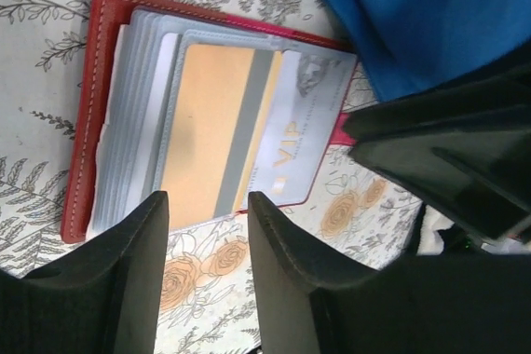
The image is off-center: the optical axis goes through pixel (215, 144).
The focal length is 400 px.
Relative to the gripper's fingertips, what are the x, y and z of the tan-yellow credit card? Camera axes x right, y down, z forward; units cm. (0.8, -4.7, 1.6)
